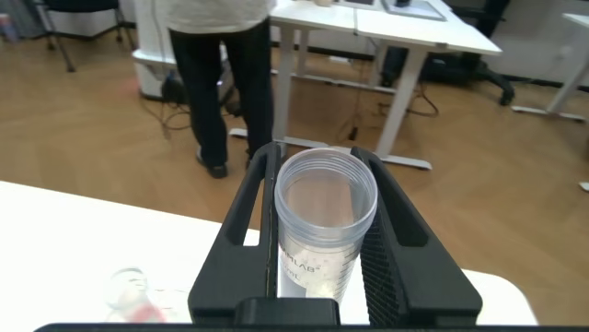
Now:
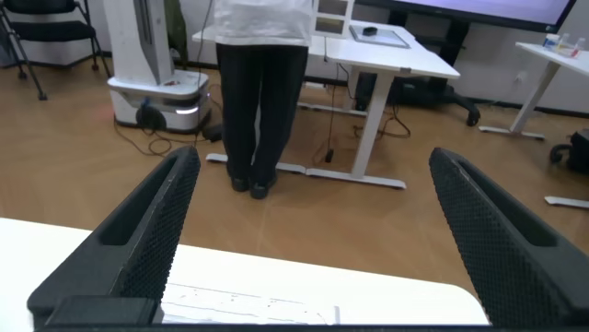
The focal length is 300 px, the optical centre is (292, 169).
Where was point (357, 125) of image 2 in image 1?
[383, 103]
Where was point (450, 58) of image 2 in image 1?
[487, 31]
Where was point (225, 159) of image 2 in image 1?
[246, 134]
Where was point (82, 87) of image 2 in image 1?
[107, 59]
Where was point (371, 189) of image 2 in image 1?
[395, 169]
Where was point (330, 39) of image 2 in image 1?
[361, 10]
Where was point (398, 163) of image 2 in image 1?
[423, 143]
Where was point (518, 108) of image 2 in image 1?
[557, 87]
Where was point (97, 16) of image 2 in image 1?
out of view
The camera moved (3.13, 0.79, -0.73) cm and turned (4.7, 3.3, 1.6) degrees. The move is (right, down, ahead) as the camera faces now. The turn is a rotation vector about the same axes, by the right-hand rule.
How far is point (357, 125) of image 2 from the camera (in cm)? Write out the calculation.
In image 1: (383, 103)
Lens distortion: small
With the camera's turn undone = (383, 103) rotated by (-4.7, -3.3, -1.6) degrees = (362, 127)
Disparity in x = 362 - 357 = 5 px, too small to triangulate
Depth by eye ≈ 239.1 cm
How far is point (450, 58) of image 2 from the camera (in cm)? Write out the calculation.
In image 1: (487, 31)
Lens distortion: small
With the camera's turn undone = (487, 31) rotated by (-4.7, -3.3, -1.6) degrees = (454, 59)
Disparity in x = 454 - 450 = 4 px, too small to triangulate
Depth by eye ≈ 263.3 cm
